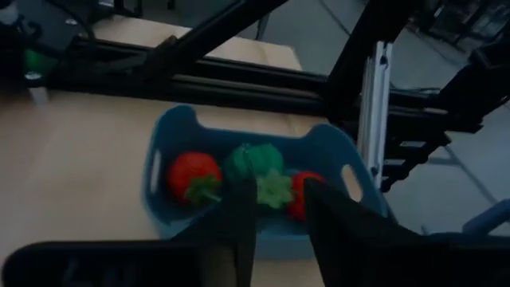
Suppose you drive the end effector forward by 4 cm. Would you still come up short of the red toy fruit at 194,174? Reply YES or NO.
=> YES
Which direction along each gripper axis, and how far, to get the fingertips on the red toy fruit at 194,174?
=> left: 2.3 in, down: 1.2 in, forward: 3.1 in
